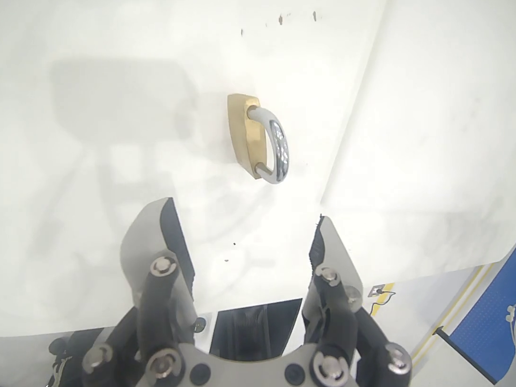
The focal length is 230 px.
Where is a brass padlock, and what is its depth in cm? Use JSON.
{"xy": [247, 135], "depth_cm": 12.8}
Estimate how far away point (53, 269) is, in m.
0.16
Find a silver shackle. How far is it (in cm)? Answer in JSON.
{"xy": [277, 146], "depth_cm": 10.1}
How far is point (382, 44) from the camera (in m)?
0.16
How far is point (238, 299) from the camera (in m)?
0.25
